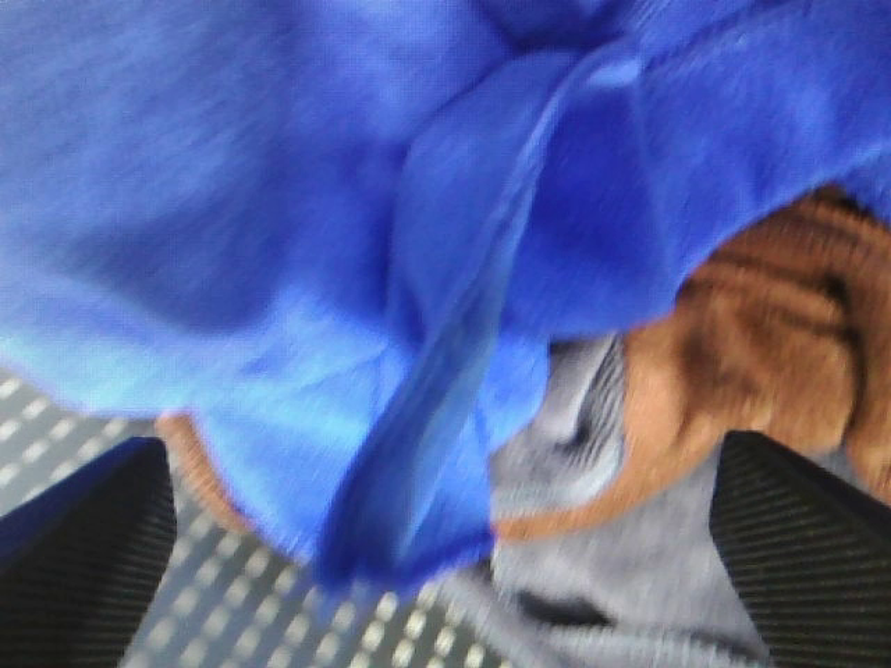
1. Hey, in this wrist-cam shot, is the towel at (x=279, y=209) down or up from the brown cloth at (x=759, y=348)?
up
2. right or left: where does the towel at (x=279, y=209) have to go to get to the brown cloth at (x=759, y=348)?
right
